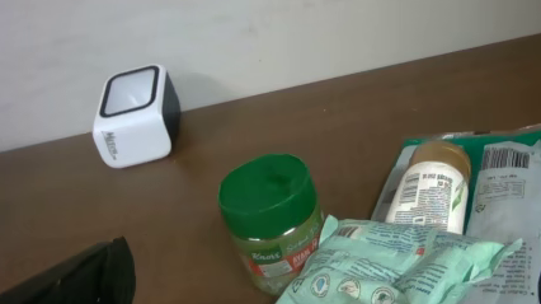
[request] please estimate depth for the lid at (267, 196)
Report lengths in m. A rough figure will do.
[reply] 0.27 meters
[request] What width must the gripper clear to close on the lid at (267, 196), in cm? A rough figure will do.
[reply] 6 centimeters
